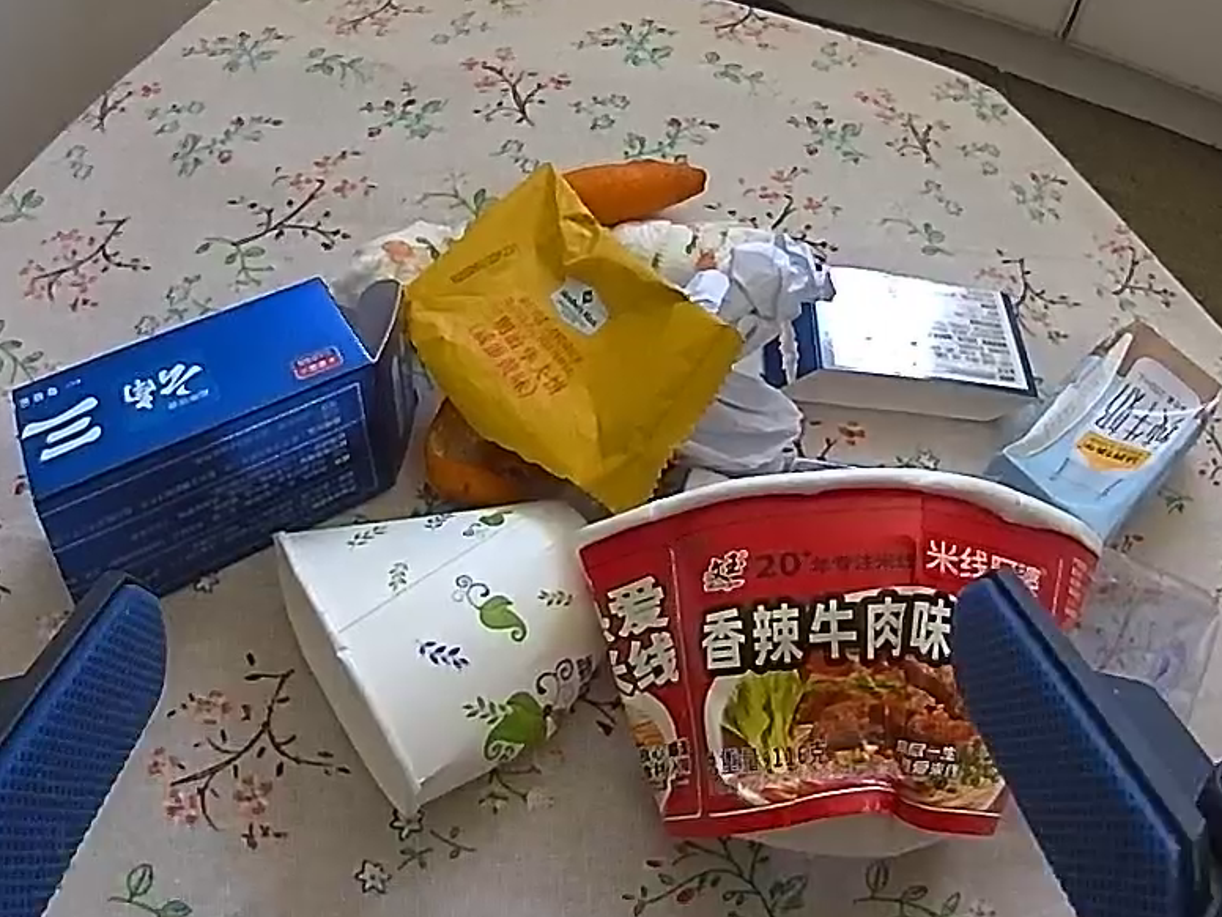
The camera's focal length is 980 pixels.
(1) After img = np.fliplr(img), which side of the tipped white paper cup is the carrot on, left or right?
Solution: left
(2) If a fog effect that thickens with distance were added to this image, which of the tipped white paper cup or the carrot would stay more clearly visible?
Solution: the tipped white paper cup
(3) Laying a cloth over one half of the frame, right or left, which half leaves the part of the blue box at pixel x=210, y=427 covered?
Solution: left
